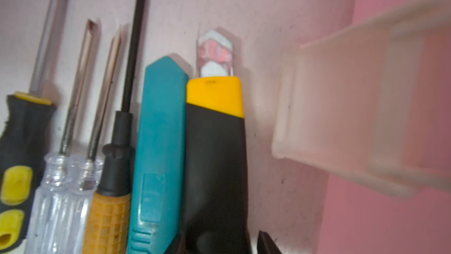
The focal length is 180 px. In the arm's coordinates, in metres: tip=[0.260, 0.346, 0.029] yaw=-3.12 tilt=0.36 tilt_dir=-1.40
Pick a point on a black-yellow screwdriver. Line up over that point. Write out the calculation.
Black-yellow screwdriver: pixel (10, 180)
Going straight down, the gripper lands at: (216, 243)
Error right in the image ≈ -0.107 m
Error up in the image ≈ 0.032 m
Image right, in the arm's axes = (cos(yaw), sin(yaw)) = (cos(-3.12), sin(-3.12)) = (-1.000, -0.022)
Image up, in the arm's axes = (-sin(yaw), cos(yaw)) = (0.022, -1.000)
Move = error right · image right + error up · image up = -0.107 · (-1.000, -0.022) + 0.032 · (0.022, -1.000) = (0.108, -0.030) m
New position = tip + move = (0.260, 0.346) + (0.108, -0.030) = (0.368, 0.316) m
Distance to move = √(0.108² + (-0.030)²) = 0.112 m
Lined up already (within 0.02 m)? 0.112 ≥ 0.02, so no
